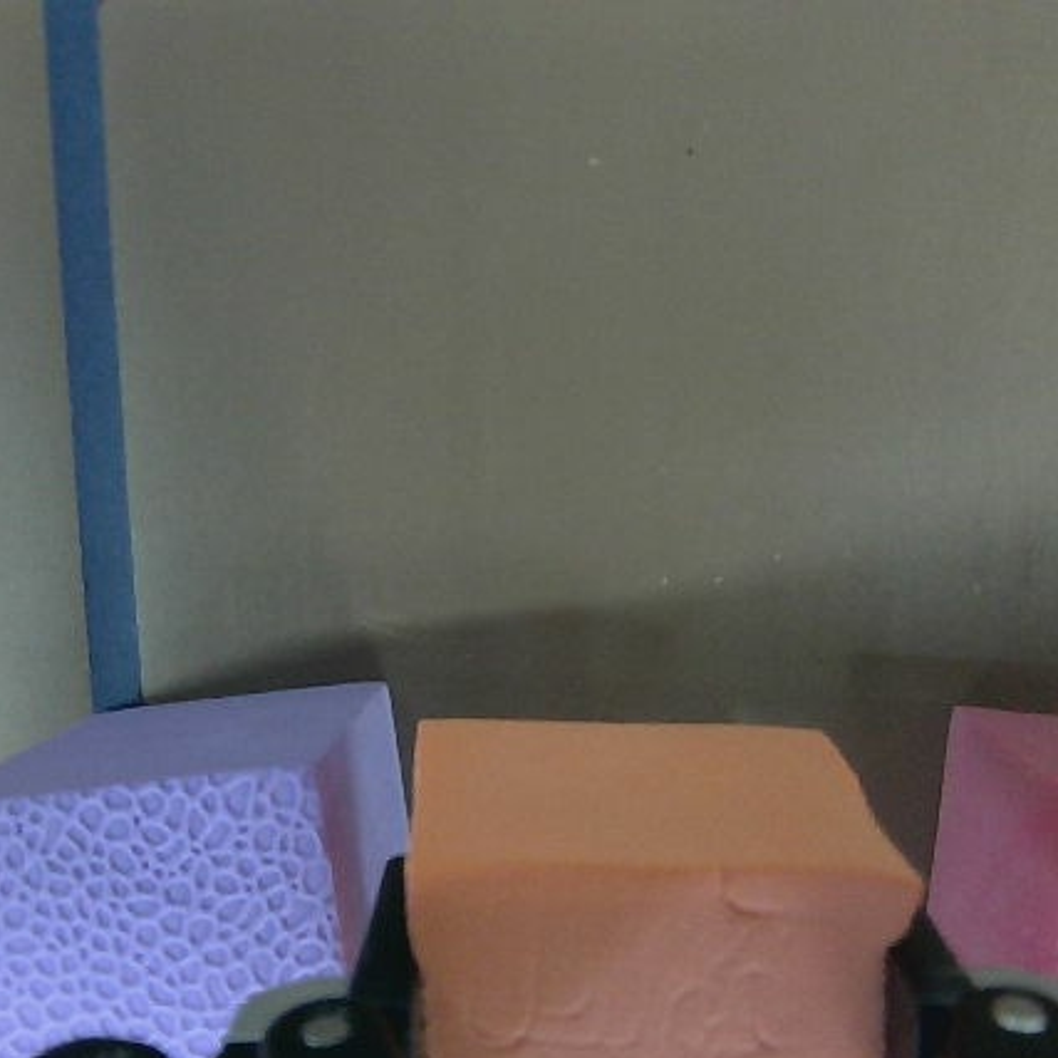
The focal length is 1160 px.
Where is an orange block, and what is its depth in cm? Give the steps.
Pixel: (657, 915)
Endpoints: (417, 955), (883, 955)
Apparent size = 883 - 417 = 466 px
True size ≈ 5.1 cm
Distance = focal length * true size / apparent size = 1160 * 5.1 / 466 = 12.7 cm
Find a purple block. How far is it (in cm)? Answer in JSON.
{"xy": [162, 865], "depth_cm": 16.7}
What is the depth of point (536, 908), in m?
0.14
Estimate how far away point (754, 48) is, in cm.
20.8
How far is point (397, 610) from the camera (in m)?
0.22
